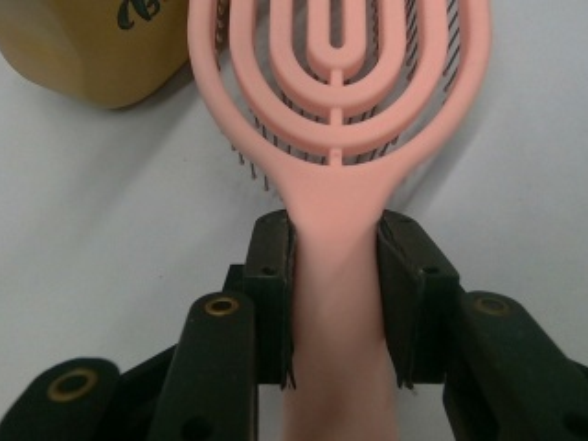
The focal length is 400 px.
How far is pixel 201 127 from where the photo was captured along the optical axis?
0.433ft

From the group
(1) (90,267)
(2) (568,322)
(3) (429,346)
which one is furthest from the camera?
(1) (90,267)

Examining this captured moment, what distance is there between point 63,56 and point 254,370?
0.107 metres

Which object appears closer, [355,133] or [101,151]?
[355,133]

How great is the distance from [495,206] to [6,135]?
16.6 centimetres

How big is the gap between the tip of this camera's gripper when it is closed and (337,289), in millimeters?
33

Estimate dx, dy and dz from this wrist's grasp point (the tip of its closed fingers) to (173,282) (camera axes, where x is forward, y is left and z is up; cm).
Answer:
(0.7, 4.5, -1.2)

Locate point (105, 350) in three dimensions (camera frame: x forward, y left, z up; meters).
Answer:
(0.116, 0.056, -0.038)

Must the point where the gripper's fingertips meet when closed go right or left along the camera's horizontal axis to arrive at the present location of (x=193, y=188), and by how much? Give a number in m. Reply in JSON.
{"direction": "left", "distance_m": 0.041}

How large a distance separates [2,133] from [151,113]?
57 mm

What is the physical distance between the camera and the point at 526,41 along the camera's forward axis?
12.6 cm

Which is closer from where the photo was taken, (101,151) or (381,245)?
(381,245)

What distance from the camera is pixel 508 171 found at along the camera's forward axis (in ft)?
0.380

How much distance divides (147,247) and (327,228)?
0.067m

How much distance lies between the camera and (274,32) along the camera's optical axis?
8.6cm

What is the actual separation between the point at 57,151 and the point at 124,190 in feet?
0.101

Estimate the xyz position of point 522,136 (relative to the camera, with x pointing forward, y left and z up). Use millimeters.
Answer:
(118, -68, 25)

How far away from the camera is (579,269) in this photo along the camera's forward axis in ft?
0.350

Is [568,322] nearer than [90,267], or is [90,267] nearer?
[568,322]

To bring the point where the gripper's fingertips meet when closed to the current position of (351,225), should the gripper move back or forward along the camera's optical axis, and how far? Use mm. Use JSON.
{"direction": "back", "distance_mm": 31}

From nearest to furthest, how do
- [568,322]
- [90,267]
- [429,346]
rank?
[429,346], [568,322], [90,267]

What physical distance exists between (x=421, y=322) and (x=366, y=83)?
1.92 inches

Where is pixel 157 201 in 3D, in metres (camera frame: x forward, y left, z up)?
(0.127, 0.044, 0.006)

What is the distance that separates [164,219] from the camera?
0.125 metres

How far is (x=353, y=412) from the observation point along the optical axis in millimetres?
79

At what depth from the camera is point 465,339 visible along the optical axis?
0.208ft

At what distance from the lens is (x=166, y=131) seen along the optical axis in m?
0.133
